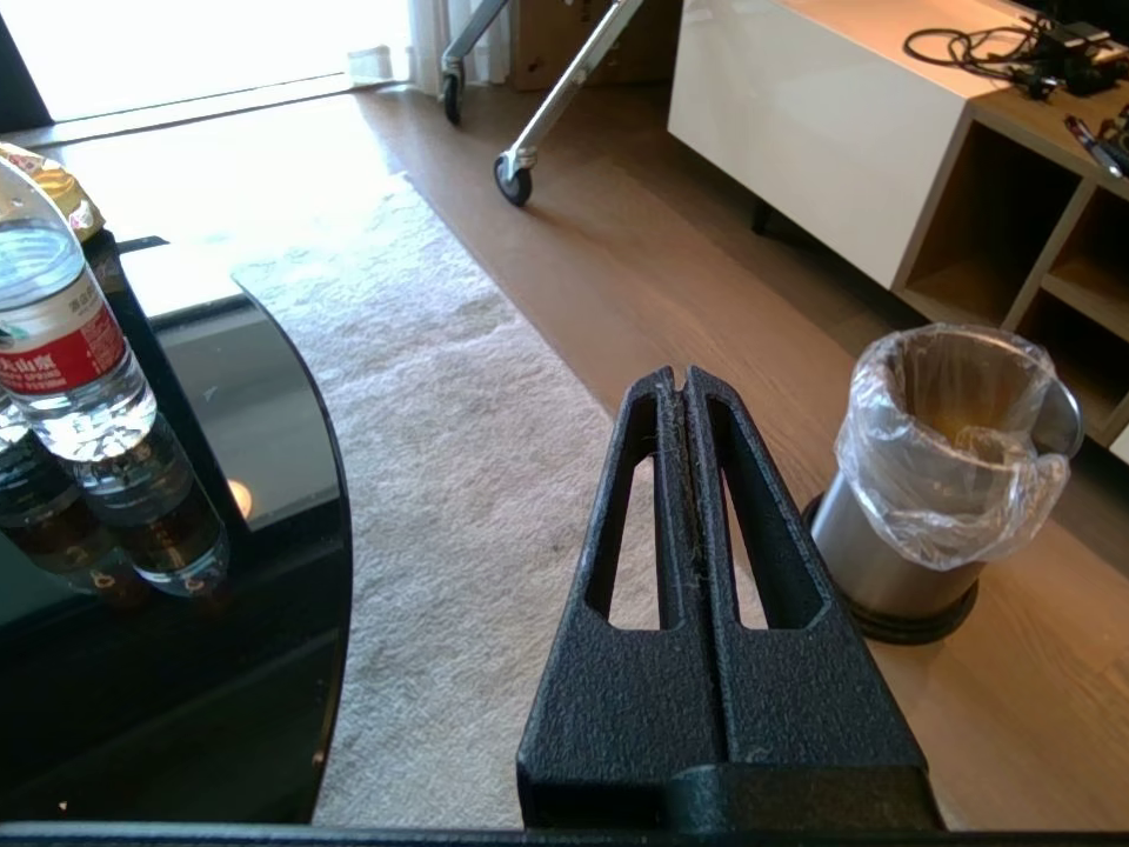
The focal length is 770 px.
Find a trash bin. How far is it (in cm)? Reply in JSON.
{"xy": [975, 462], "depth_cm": 67.1}
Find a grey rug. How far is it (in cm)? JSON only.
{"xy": [474, 427], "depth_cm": 107.5}
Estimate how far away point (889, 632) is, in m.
0.884
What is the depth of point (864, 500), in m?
0.748
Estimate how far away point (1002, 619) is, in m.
0.920
